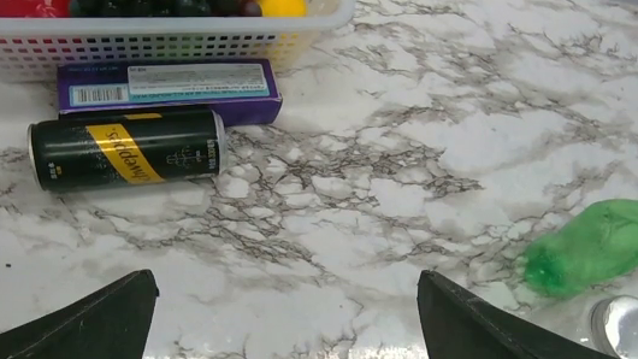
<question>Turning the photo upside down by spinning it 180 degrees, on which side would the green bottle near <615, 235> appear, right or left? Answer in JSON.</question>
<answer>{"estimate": "left"}</answer>
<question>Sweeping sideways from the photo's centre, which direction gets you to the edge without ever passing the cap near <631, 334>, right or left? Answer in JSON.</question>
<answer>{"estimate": "left"}</answer>
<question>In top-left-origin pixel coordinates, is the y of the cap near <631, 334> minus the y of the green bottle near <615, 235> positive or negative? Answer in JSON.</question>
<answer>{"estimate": "positive"}</answer>
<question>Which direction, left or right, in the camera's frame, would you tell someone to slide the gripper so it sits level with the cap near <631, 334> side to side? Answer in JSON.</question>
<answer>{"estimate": "right"}</answer>
